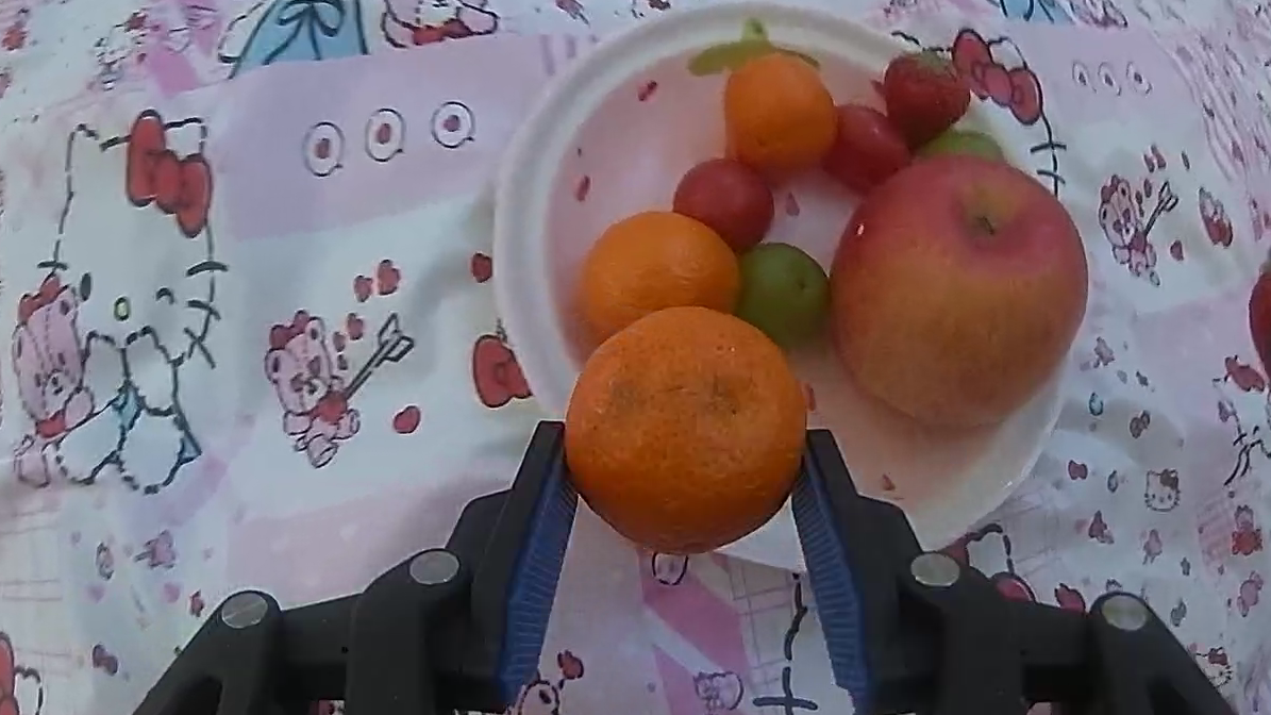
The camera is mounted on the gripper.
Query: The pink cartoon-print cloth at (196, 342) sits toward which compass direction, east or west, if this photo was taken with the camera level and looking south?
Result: east
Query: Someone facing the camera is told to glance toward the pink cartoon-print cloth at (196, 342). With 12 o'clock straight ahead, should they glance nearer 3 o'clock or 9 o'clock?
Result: 3 o'clock
